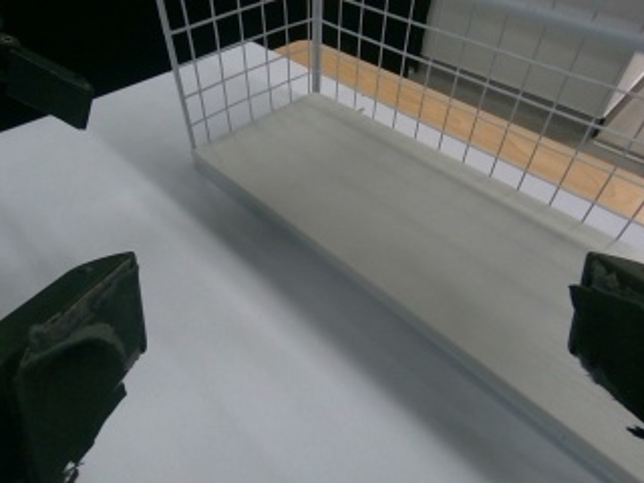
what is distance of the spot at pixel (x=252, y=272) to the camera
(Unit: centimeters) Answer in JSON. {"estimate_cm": 31.0}
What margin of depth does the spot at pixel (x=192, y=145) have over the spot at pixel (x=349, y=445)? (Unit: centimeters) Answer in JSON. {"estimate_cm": 15.7}
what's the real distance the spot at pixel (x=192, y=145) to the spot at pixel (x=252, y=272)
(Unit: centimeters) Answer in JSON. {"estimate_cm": 14.8}
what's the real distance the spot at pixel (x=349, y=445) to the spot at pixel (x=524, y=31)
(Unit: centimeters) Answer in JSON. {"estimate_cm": 171.6}
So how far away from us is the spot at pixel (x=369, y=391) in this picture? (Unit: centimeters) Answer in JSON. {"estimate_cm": 25.0}
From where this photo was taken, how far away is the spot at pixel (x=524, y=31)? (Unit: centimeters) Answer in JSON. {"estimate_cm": 154.4}
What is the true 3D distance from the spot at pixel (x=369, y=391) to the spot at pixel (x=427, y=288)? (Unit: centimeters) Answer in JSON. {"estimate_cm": 7.5}
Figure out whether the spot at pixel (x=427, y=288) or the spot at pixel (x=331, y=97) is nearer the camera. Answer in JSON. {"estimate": "spot at pixel (x=427, y=288)"}
